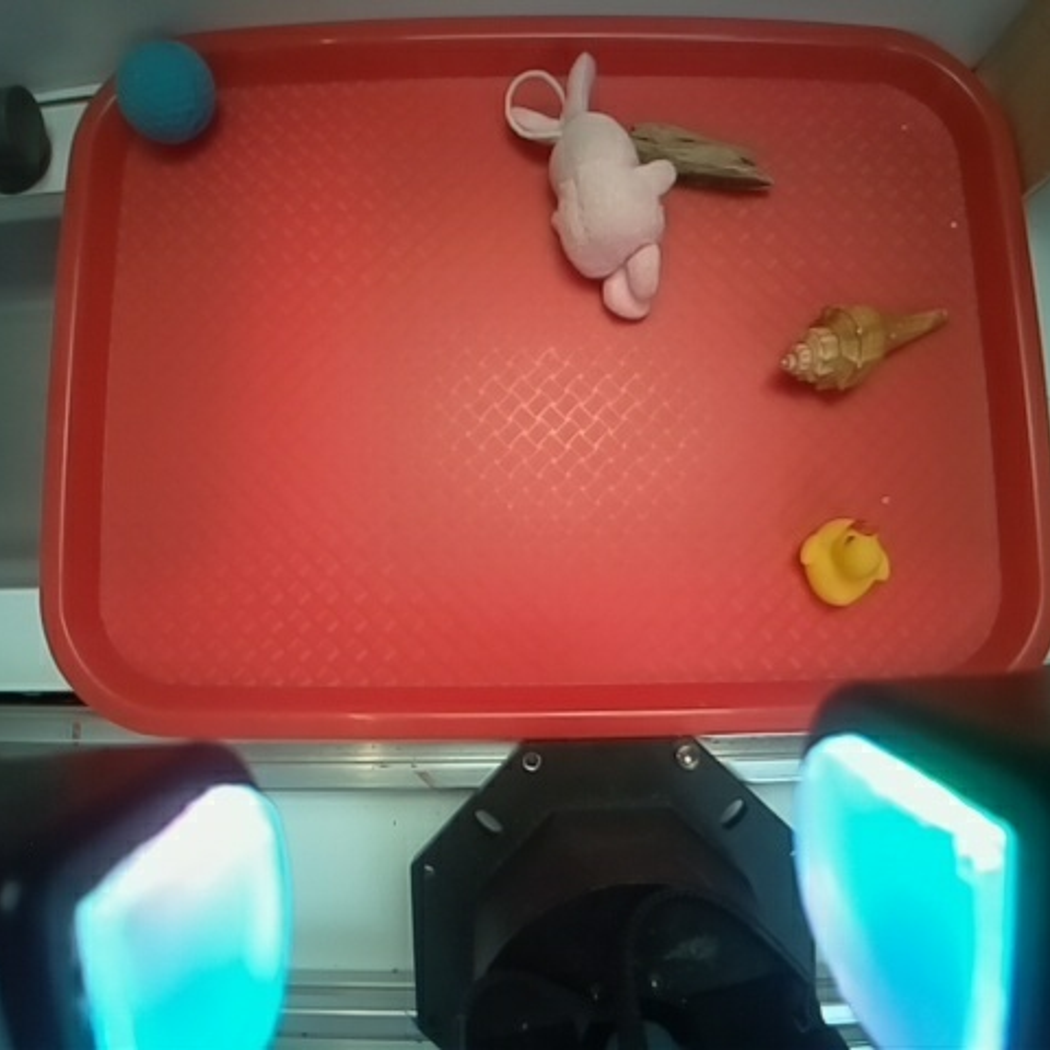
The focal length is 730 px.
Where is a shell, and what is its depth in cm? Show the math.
Pixel: (847, 346)
Edges: (840, 307), (879, 363)
Apparent size = √((879 − 840)² + (363 − 307)²) = 68 px
Physical size ≈ 2.8 cm
Depth = focal length × physical size ÷ apparent size = 730 × 2.8 ÷ 68 = 30.1 cm
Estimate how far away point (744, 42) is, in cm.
30.2
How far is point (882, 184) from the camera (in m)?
0.313
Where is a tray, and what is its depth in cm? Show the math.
Pixel: (427, 545)
Edges: (51, 379), (1042, 379)
Apparent size = 1042 − 51 = 991 px
Physical size ≈ 41.4 cm
Depth = focal length × physical size ÷ apparent size = 730 × 41.4 ÷ 991 = 30.5 cm
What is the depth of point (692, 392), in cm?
30.6
